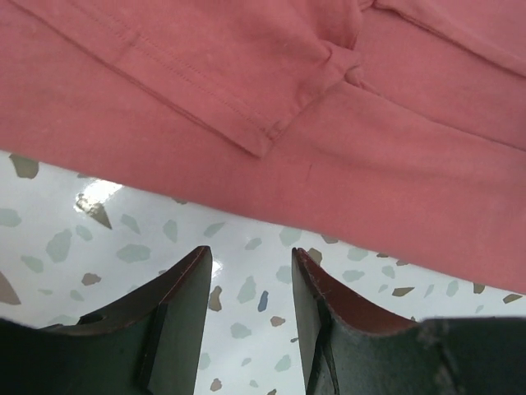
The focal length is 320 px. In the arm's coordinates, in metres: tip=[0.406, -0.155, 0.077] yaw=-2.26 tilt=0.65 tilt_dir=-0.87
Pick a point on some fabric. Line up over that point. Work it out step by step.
Fabric: pixel (358, 123)
Spot straight below the gripper: (240, 217)
Offset right in the picture ~ 0.078 m
Offset up in the picture ~ 0.061 m
Picture right, in the arm's axes = (cos(yaw), sin(yaw)) = (cos(-2.26), sin(-2.26)) = (-0.636, -0.772)
Picture up, in the arm's axes = (-sin(yaw), cos(yaw)) = (0.772, -0.636)
Move = offset right * picture right + offset up * picture up = 0.078 * (-0.636, -0.772) + 0.061 * (0.772, -0.636) = (-0.003, -0.099) m
New position = tip + move = (0.406, -0.155) + (-0.003, -0.099) = (0.403, -0.254) m
Distance to move = sqrt((-0.003)**2 + (-0.099)**2) = 0.099 m
Lined up before moving (within 0.02 m)? 0.099 >= 0.02, so no
